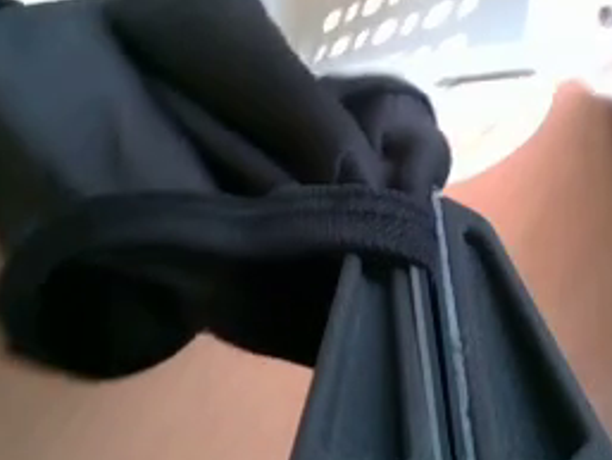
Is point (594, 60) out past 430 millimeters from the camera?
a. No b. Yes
b.
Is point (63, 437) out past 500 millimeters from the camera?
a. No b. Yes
b.
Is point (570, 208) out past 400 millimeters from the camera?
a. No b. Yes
b.
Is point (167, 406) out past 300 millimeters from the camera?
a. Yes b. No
a.
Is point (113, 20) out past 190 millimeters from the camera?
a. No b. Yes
b.
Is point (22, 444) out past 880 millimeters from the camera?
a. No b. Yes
a.
